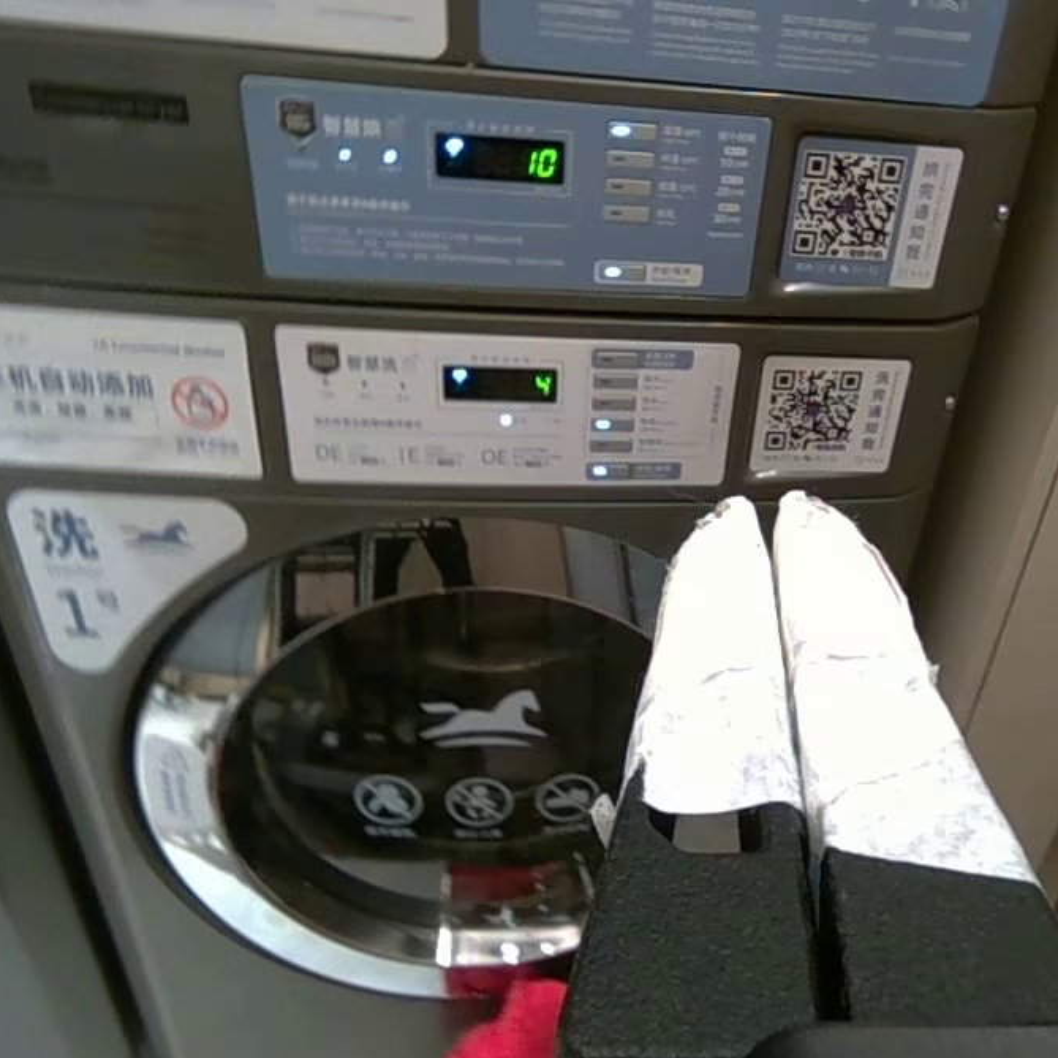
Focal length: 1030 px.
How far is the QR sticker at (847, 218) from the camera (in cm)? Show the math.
Physical span ≈ 6.2 cm
Edges: (843, 260), (855, 152)
Span in the image = sqrt((855 - 843)^2 + (260 - 152)^2) = 109 px
Depth = focal length * physical span / span in the image = 1030 * 6.2 / 109 = 58.6 cm
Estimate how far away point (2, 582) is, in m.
0.70
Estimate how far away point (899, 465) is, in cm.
73.3
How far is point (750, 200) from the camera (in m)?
0.59
